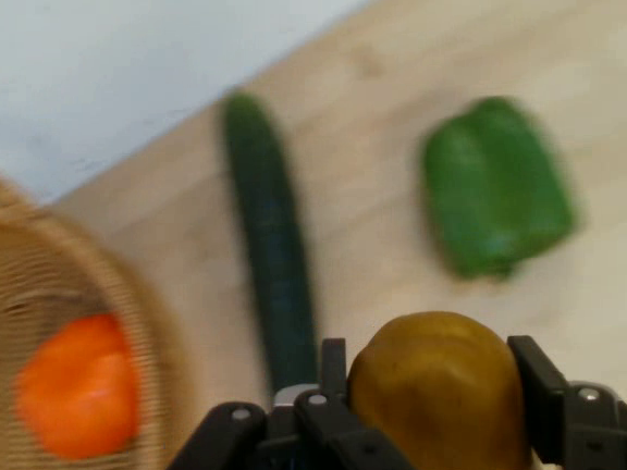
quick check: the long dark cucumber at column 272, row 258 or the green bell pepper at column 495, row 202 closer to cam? The green bell pepper.
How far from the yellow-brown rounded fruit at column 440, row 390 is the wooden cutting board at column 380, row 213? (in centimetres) ~25.0 centimetres.
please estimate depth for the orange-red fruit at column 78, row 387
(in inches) ~13.9 inches.
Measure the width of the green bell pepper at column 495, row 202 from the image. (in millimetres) ~63 millimetres.
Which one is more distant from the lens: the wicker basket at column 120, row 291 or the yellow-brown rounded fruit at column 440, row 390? The wicker basket.
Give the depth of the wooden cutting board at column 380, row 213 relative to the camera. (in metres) ~0.395 metres.
